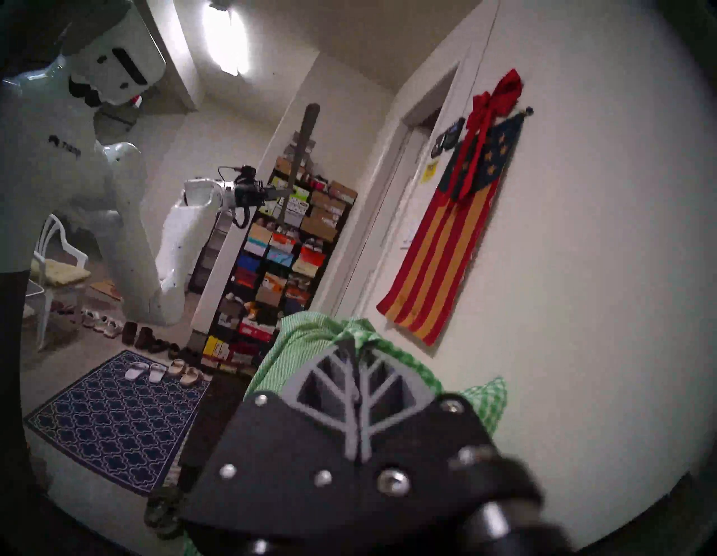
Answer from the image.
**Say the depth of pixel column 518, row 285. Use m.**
Close to 0.526 meters.

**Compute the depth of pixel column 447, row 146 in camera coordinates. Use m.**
Approximately 1.095 meters.

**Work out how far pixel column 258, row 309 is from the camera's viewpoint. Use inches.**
90.4 inches from the camera.

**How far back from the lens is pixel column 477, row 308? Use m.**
It's about 0.607 meters away.

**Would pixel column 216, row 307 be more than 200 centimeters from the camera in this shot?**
yes

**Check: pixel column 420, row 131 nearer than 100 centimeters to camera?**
no

